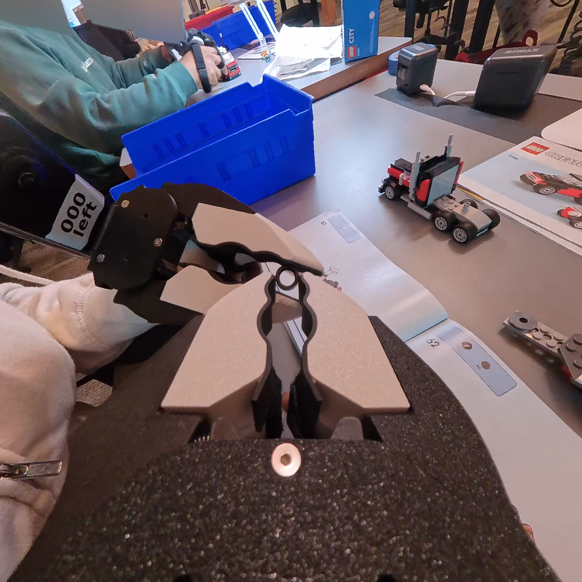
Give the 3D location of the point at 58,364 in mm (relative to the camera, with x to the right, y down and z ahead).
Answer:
(-187, 59, 196)

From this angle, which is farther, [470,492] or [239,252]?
[239,252]

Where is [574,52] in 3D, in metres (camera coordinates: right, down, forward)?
(1.889, -1.588, 1.628)

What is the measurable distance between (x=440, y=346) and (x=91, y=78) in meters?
1.016

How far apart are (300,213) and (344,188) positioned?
78 millimetres

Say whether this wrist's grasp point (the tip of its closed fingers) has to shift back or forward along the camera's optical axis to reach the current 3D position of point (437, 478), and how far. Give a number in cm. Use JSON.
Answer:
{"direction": "back", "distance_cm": 9.7}

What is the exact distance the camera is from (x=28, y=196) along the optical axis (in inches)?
4.40

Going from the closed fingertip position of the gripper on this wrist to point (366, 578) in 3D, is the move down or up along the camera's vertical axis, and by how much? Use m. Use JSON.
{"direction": "down", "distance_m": 0.052}

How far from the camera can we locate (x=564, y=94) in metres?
0.359

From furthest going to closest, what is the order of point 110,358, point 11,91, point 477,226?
point 11,91 → point 110,358 → point 477,226

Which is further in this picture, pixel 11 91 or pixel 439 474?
pixel 11 91

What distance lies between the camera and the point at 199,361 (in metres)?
0.076

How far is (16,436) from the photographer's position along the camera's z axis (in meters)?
0.147

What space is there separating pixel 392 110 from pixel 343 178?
0.224m

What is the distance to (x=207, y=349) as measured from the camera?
0.079 metres

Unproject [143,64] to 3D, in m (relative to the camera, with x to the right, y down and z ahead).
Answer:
(-0.452, -0.696, 0.750)

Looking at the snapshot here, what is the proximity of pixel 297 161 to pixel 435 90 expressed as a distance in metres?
0.345

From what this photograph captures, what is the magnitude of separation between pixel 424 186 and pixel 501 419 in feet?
0.697

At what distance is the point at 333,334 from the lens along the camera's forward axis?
0.087 m

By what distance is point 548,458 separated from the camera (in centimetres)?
14.6

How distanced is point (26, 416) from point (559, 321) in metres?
0.381

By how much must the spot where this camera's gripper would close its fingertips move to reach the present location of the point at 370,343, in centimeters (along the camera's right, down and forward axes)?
(2.9, 2.7, -6.1)

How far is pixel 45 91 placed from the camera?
1.852 ft

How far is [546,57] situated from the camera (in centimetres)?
32.1

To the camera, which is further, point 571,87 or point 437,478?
point 571,87

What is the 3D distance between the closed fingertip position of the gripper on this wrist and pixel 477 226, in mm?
211

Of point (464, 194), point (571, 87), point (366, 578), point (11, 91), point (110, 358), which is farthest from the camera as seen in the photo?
point (11, 91)
